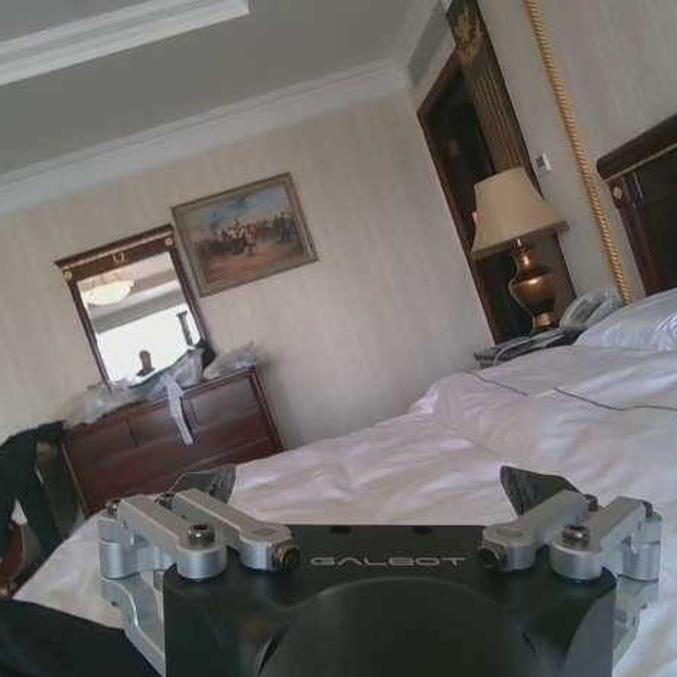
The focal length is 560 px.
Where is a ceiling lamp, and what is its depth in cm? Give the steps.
Pixel: (108, 289)
Edge pixels: (85, 289), (130, 289)
Apparent span = 130 − 85 = 45 px
True span ≈ 28.1 cm
Depth = focal length × true span ÷ apparent span = 560 × 28.1 ÷ 45 = 349.7 cm
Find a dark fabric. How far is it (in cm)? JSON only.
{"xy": [9, 480], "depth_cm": 271.9}
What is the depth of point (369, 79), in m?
3.764
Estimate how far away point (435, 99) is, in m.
3.386
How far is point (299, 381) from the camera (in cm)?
370.8
